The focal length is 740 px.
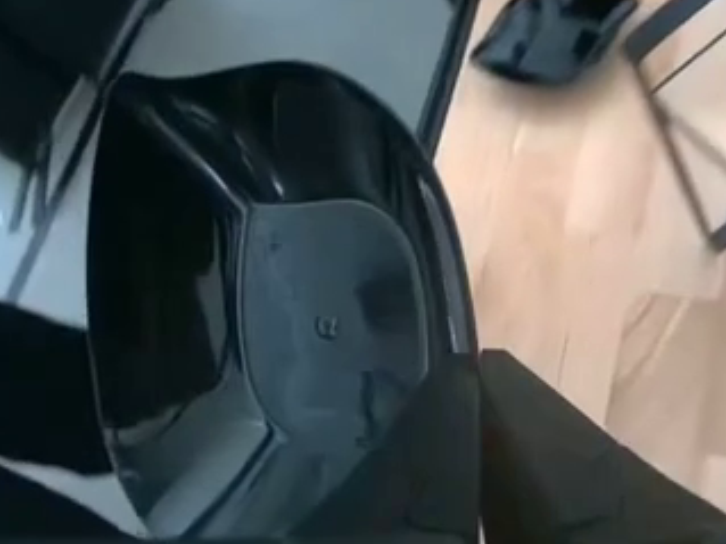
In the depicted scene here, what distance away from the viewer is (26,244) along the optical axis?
2206 mm

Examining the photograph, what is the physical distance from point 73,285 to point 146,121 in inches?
78.72

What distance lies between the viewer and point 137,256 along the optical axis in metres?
0.16

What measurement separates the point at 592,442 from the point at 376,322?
61 mm

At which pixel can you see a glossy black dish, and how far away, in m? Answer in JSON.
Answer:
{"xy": [278, 308], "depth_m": 0.144}

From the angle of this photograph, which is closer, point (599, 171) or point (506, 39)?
point (599, 171)

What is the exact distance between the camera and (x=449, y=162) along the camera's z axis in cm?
49.4

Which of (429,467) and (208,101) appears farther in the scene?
(208,101)

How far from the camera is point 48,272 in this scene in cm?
210.3

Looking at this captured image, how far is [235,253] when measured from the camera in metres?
0.15

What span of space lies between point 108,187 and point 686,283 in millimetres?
317

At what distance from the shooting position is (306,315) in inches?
5.54

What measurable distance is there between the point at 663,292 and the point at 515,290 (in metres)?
0.08

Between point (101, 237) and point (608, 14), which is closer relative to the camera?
point (101, 237)

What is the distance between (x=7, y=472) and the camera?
0.73 meters

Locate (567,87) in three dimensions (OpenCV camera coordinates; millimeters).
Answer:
(132, -118, 465)

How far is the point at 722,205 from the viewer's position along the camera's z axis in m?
0.38

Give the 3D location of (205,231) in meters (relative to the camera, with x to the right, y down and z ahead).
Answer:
(-0.031, -0.008, 0.151)
